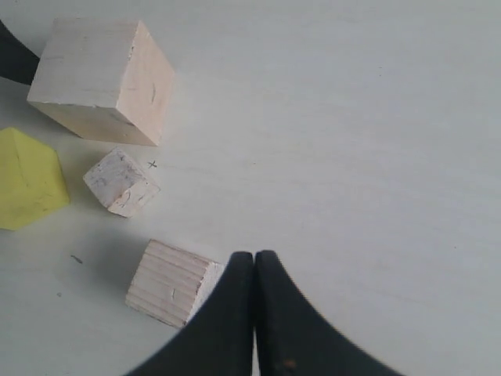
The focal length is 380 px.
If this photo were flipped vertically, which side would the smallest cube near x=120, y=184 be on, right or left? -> Left.
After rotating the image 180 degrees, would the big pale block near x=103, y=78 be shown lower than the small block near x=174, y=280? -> Yes.
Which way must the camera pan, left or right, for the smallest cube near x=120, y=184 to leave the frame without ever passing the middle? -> Right.
